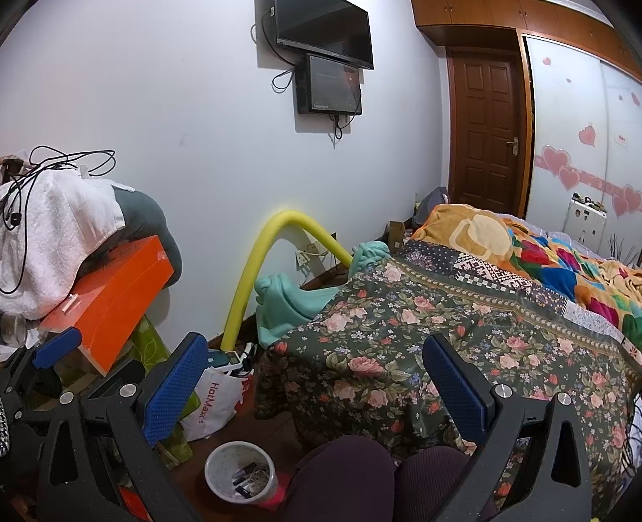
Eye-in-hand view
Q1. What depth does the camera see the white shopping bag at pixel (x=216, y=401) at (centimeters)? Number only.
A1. 71.0

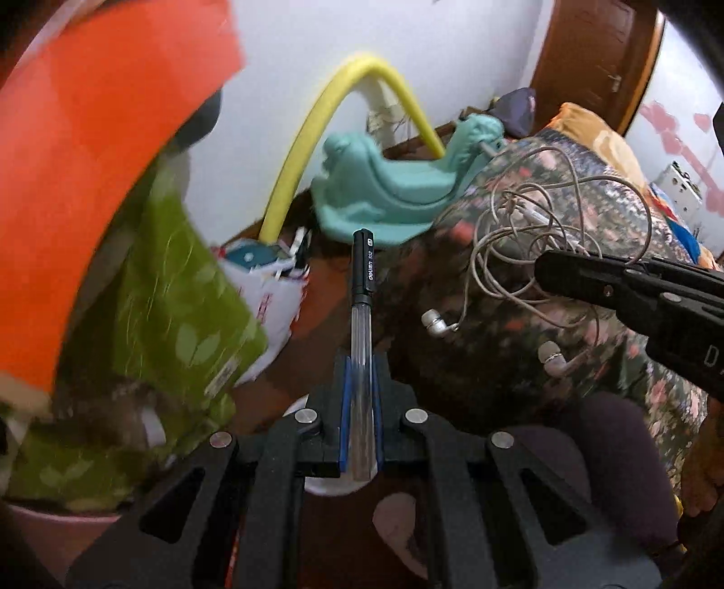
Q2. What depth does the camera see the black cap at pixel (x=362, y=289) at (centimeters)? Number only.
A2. 13.8

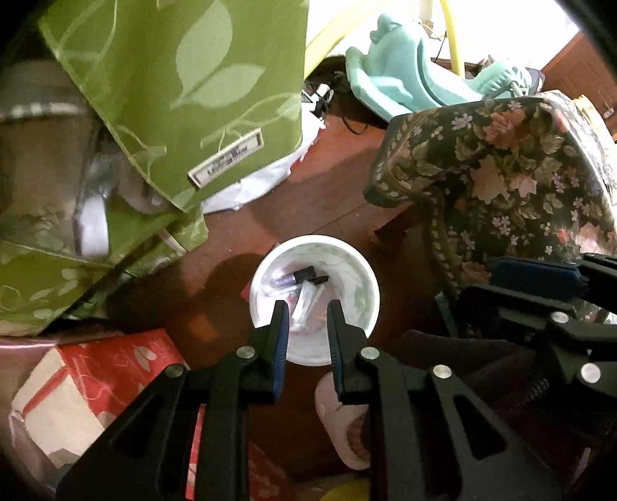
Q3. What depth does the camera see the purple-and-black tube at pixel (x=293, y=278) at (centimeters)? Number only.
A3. 48.1

